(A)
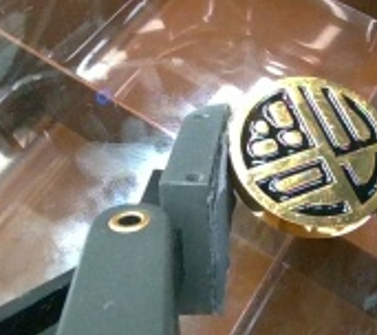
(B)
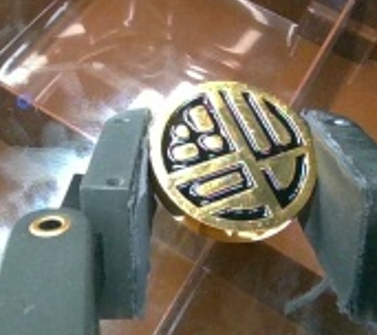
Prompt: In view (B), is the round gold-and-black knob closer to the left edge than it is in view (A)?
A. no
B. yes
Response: B

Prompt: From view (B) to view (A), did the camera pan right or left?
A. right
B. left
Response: B

